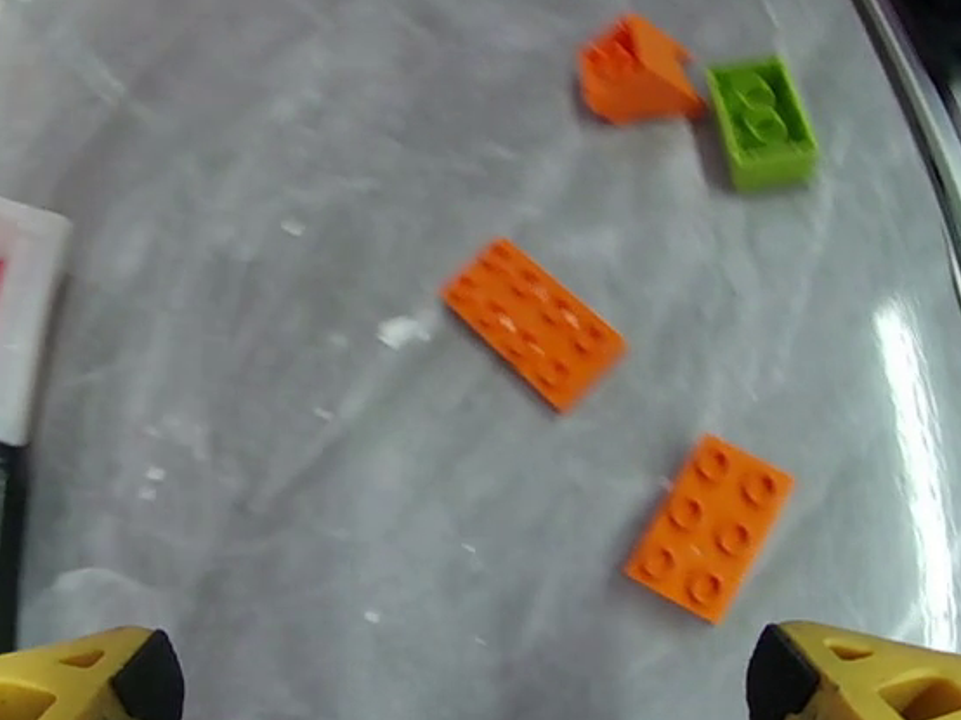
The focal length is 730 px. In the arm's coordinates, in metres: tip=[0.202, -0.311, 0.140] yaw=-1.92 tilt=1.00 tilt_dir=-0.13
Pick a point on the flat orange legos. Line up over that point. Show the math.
Flat orange legos: pixel (533, 325)
Where the gripper would land: (610, 662)
Offset right in the picture ≈ -0.018 m
Offset up in the picture ≈ 0.111 m
Picture right, in the arm's axes = (cos(yaw), sin(yaw)) = (cos(-1.92), sin(-1.92)) = (-0.342, -0.940)
Picture up, in the arm's axes = (-sin(yaw), cos(yaw)) = (0.940, -0.342)
Move = offset right × picture right + offset up × picture up = -0.018 × (-0.342, -0.940) + 0.111 × (0.940, -0.342) = (0.110, -0.021) m
New position = tip + move = (0.202, -0.311) + (0.110, -0.021) = (0.312, -0.332) m
Length of the move = √(0.110² + (-0.021)²) = 0.112 m
Lined up already (within 0.02 m)? 0.112 ≥ 0.02, so no
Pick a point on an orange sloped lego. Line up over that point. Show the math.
Orange sloped lego: pixel (635, 73)
Where the gripper would land: (610, 662)
Offset right in the picture ≈ 0.031 m
Offset up in the picture ≈ 0.202 m
Picture right, in the arm's axes = (cos(yaw), sin(yaw)) = (cos(-1.92), sin(-1.92)) = (-0.342, -0.940)
Picture up, in the arm's axes = (-sin(yaw), cos(yaw)) = (0.940, -0.342)
Move = offset right × picture right + offset up × picture up = 0.031 × (-0.342, -0.940) + 0.202 × (0.940, -0.342) = (0.179, -0.098) m
New position = tip + move = (0.202, -0.311) + (0.179, -0.098) = (0.381, -0.409) m
Length of the move = √(0.179² + (-0.098)²) = 0.204 m
Lined up already (within 0.02 m)? 0.204 ≥ 0.02, so no
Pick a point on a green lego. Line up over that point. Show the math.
Green lego: pixel (762, 122)
Where the gripper would land: (610, 662)
Offset right in the picture ≈ 0.074 m
Offset up in the picture ≈ 0.175 m
Picture right, in the arm's axes = (cos(yaw), sin(yaw)) = (cos(-1.92), sin(-1.92)) = (-0.342, -0.940)
Picture up, in the arm's axes = (-sin(yaw), cos(yaw)) = (0.940, -0.342)
Move = offset right × picture right + offset up × picture up = 0.074 × (-0.342, -0.940) + 0.175 × (0.940, -0.342) = (0.139, -0.129) m
New position = tip + move = (0.202, -0.311) + (0.139, -0.129) = (0.341, -0.440) m
Length of the move = √(0.139² + (-0.129)²) = 0.190 m
Lined up already (within 0.02 m)? 0.190 ≥ 0.02, so no
